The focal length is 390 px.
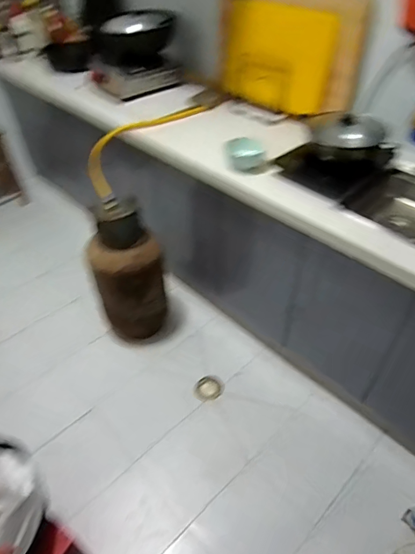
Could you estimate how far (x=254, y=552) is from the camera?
126.2cm

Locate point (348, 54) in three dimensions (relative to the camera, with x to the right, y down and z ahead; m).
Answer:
(0.518, -0.813, 1.469)

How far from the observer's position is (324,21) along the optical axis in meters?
1.470

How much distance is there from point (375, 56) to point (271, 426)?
1.433 m

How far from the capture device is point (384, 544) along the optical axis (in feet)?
4.054

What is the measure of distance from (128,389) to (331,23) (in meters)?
1.644

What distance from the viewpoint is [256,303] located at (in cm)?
189.8

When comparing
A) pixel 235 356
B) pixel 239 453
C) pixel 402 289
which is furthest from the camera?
pixel 235 356

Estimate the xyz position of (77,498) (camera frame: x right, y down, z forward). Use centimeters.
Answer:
(-46.0, 78.1, 137.2)

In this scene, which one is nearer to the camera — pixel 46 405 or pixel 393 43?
pixel 393 43

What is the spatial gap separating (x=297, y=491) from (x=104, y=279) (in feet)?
3.558

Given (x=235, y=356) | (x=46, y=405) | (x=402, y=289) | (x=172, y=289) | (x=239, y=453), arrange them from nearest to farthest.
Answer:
(x=402, y=289) < (x=239, y=453) < (x=46, y=405) < (x=235, y=356) < (x=172, y=289)

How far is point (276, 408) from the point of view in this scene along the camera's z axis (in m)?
1.646

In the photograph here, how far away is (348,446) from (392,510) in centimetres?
25.4

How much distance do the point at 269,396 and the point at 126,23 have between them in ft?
5.859

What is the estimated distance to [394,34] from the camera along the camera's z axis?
1.337 metres

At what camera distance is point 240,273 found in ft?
6.446

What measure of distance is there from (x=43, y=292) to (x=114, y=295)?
0.839 meters

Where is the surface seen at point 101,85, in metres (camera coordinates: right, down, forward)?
(-0.499, -0.897, 1.911)

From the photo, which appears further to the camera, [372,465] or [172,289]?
[172,289]

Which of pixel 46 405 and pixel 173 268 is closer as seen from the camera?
pixel 46 405

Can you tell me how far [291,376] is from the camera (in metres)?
1.755

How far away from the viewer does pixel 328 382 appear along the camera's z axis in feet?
5.399
